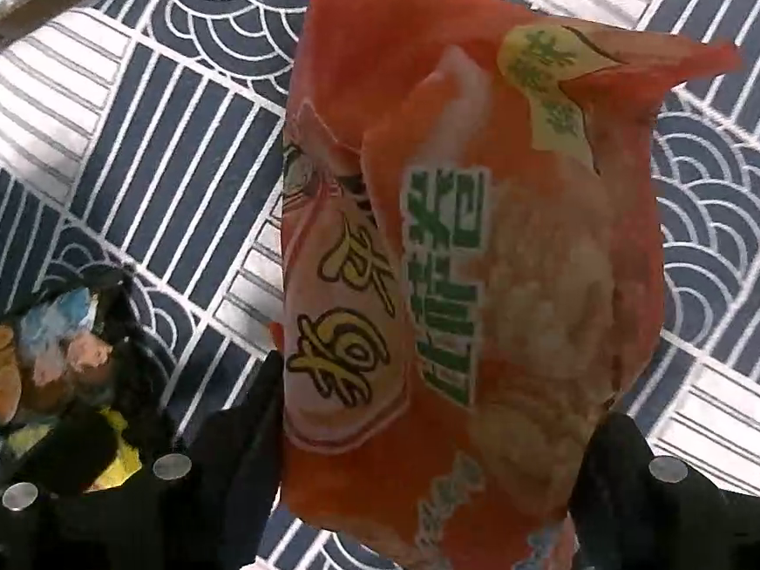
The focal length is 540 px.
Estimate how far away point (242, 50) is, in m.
0.163
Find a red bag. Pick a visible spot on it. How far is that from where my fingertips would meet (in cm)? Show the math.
Where the fingertips would meet: pixel (424, 379), depth ~ 12.9 cm
Red bag: pixel (473, 262), depth ~ 7.7 cm
Ahead = object depth - fingertip depth = 7.7 - 12.9 = -5.2 cm
Right of the fingertips ~ 0.7 cm
Down from the fingertips ~ -3.2 cm
Distance = sqrt(ahead**2 + right**2 + down**2) = sqrt((-5.2)**2 + 0.7**2 + (-3.2)**2) = 6.1 cm
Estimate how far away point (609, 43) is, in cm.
8.3
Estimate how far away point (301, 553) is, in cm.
16.2
